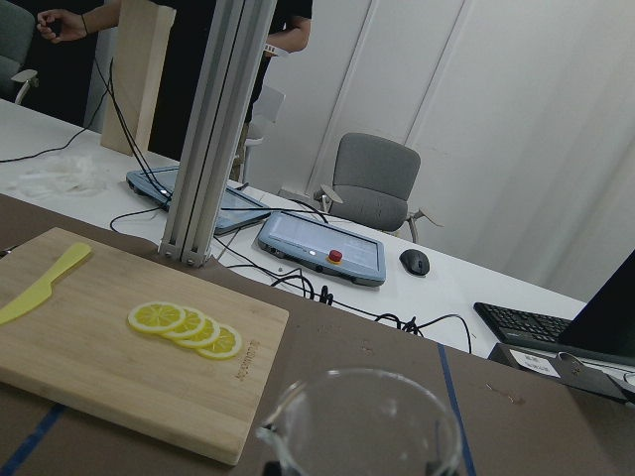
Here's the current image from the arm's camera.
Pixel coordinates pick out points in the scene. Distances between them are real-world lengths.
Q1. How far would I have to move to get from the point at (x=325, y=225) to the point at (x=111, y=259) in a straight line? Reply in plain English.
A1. The point at (x=111, y=259) lies at a distance from the point at (x=325, y=225) of about 65.7 cm.

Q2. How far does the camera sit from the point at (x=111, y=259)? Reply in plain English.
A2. Looking through the camera, the point at (x=111, y=259) is about 57.7 cm away.

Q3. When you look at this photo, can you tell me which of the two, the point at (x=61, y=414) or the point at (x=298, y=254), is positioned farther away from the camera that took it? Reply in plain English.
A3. When the point at (x=61, y=414) and the point at (x=298, y=254) are compared by camera distance, the farther is the point at (x=298, y=254).

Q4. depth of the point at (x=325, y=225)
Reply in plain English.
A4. From where the picture was taken, the point at (x=325, y=225) is about 116.9 cm away.

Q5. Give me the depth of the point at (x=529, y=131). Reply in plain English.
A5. The distance from the camera to the point at (x=529, y=131) comes out to 240.4 cm.

